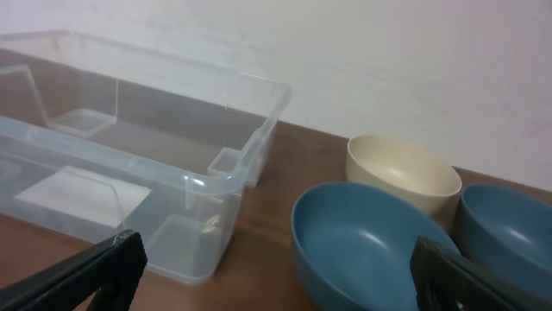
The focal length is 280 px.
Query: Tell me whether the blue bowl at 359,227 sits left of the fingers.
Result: No.
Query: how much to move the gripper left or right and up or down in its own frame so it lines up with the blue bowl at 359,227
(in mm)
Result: 105 mm right / 156 mm down.
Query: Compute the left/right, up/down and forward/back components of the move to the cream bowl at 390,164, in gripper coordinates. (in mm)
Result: 203 mm right / 149 mm down / 370 mm forward.
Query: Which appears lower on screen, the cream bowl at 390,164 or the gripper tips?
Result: The gripper tips.
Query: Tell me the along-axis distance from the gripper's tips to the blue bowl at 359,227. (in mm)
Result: About 208 mm.
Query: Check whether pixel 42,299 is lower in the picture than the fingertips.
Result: Yes.
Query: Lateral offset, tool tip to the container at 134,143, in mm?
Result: 219 mm left.
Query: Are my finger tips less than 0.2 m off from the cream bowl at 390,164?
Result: No.
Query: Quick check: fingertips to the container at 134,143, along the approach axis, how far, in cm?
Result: About 33.0 cm.
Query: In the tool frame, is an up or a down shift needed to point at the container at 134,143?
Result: Down.
